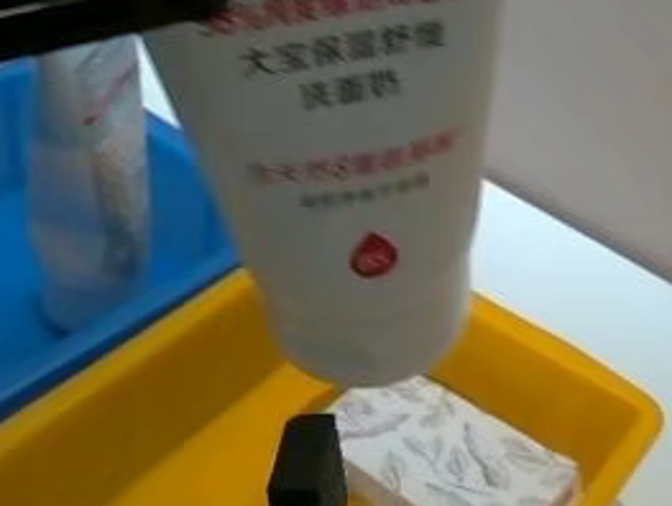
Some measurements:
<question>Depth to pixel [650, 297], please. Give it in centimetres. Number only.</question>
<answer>54.6</answer>
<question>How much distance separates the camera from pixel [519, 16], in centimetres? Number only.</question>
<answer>54.8</answer>
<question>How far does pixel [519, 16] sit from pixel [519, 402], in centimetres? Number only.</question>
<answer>23.6</answer>
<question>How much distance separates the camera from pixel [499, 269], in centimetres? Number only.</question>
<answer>54.9</answer>
